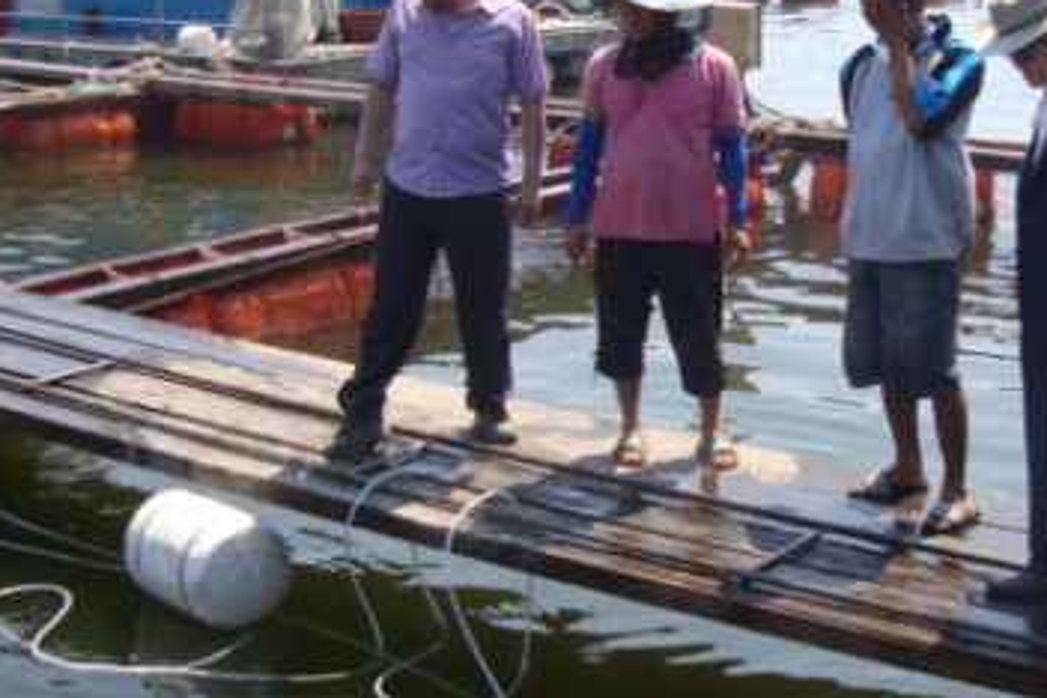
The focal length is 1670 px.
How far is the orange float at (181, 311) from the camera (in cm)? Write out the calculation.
Endpoints: (144, 313), (212, 326)
Actual span ≈ 42.1 cm
Apparent span = √((212 − 144)² + (326 − 313)²) = 69 px
Depth = focal length × actual span ÷ apparent span = 1670 × 42.1 ÷ 69 = 1018.9 cm
